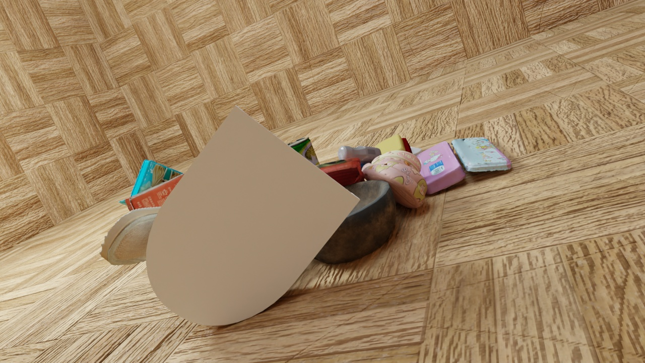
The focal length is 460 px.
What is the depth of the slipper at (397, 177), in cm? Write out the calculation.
Opposite edges: (365, 164), (420, 206)
True size across the view ≈ 11.7 cm
Size in the image = sqrt((420 - 365)^2 + (206 - 164)^2) = 69 px
Distance = focal length * true size / size in the image = 460 * 11.7 / 69 = 78.0 cm
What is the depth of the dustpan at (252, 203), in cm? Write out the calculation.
Opposite edges: (295, 150), (173, 312)
True size across the view ≈ 26.4 cm
Size in the image = sqrt((295 - 173)^2 + (312 - 150)^2) = 203 px
Distance = focal length * true size / size in the image = 460 * 26.4 / 203 = 59.8 cm
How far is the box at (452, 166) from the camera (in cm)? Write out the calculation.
Opposite edges: (421, 174), (498, 149)
True size across the view ≈ 14.8 cm
Size in the image = sqrt((498 - 421)^2 + (174 - 149)^2) = 81 px
Distance = focal length * true size / size in the image = 460 * 14.8 / 81 = 84.0 cm
